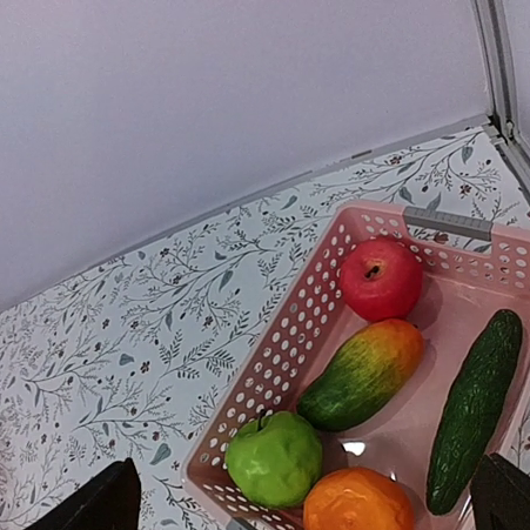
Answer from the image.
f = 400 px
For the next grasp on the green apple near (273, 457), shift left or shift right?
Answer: Left.
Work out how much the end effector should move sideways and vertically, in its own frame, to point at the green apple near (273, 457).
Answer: Left: 2.0 centimetres and down: 14.3 centimetres.
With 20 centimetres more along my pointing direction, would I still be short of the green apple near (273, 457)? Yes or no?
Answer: No.
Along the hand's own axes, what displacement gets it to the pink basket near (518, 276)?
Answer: Right: 18.5 centimetres, down: 4.0 centimetres and forward: 21.4 centimetres.
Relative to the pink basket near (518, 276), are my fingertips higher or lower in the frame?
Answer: Lower.
